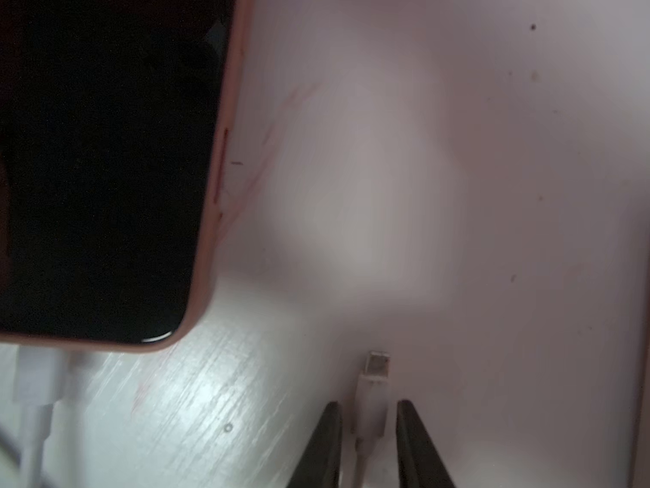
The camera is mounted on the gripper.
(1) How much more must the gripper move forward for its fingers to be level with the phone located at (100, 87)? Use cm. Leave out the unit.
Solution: 2.2
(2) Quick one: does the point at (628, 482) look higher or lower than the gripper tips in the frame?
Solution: lower
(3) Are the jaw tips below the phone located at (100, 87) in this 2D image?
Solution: yes
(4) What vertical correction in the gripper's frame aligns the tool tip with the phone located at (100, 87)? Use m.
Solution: up by 0.091
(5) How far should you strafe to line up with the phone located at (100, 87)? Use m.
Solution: left by 0.070
